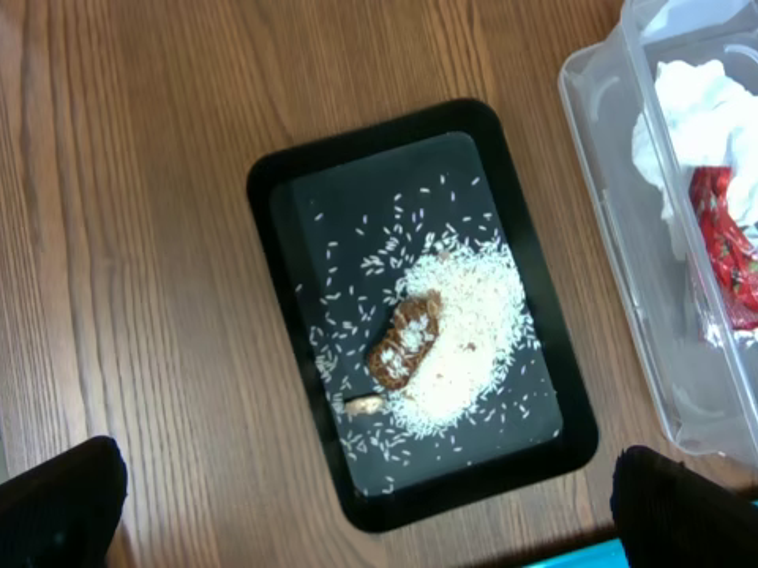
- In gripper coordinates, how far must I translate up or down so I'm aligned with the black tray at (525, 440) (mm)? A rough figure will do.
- 205 millimetres down.
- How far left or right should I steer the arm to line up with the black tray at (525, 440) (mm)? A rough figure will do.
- 117 millimetres right.
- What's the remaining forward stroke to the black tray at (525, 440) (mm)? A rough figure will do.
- Roughly 227 millimetres.
